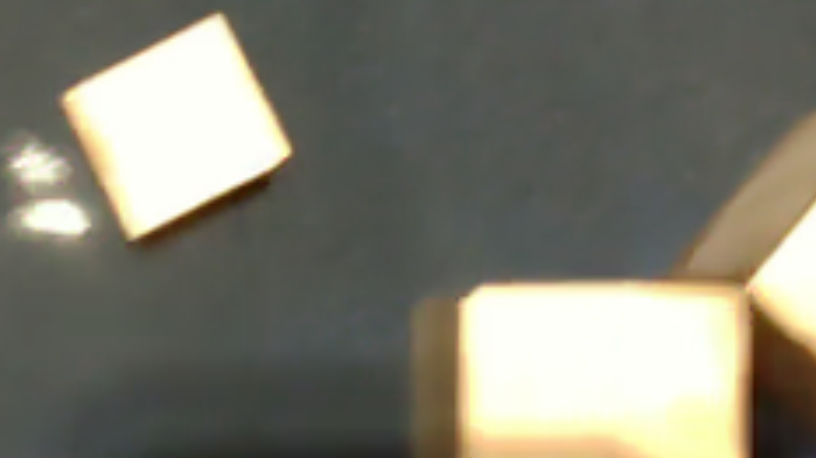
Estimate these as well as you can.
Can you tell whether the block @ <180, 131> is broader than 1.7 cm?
Yes.
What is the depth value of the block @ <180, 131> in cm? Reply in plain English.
About 28.9 cm.
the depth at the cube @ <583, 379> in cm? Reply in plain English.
About 27.3 cm.
